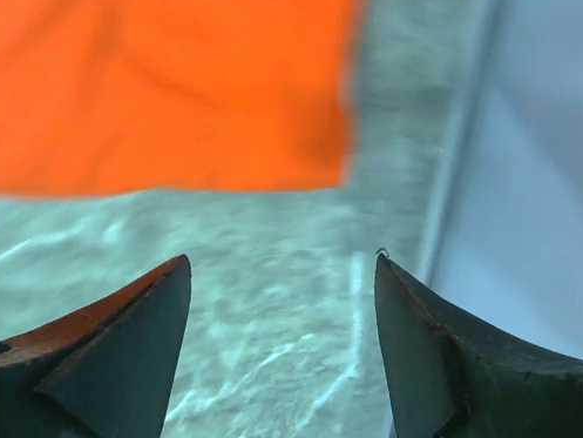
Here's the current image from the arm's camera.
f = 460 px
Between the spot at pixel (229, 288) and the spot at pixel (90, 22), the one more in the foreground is the spot at pixel (90, 22).
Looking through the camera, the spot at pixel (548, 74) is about 0.211 m away.
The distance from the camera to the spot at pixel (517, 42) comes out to 0.227 m.
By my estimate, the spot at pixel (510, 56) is 0.231 m from the camera.
